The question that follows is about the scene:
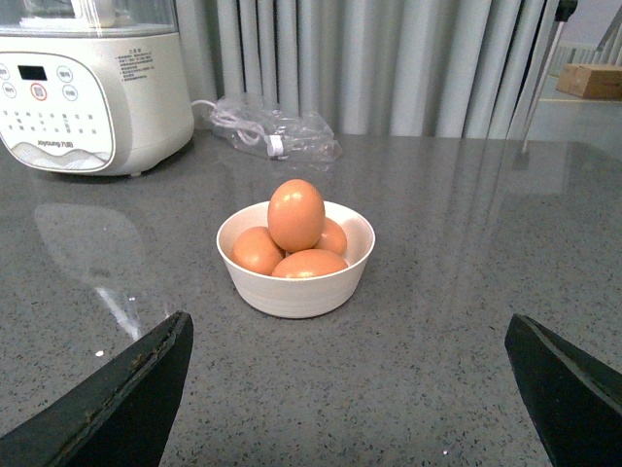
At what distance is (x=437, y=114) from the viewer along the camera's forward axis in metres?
0.704

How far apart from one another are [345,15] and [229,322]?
0.556 metres

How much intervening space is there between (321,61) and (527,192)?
0.388 m

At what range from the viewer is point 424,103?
2.219 ft

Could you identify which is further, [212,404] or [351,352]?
[351,352]

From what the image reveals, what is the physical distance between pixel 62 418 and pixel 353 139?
0.650 metres

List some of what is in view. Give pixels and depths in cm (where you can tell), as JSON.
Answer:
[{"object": "cable", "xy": [275, 149]}, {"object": "white bowl", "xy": [296, 284], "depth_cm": 24.8}]

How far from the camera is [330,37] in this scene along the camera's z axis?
0.642 metres

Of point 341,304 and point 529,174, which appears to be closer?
point 341,304

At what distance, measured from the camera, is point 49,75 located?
0.412m

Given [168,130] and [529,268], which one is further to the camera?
[168,130]

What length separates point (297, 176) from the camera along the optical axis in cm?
52.4

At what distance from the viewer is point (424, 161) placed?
0.583 m

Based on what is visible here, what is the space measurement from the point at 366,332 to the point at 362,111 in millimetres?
516

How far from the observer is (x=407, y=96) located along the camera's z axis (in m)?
0.672

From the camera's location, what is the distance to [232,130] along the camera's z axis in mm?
638

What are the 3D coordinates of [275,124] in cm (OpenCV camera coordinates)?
(-5.4, -17.0, 57.6)

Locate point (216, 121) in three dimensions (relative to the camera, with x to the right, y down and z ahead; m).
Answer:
(-0.166, -0.203, 0.669)
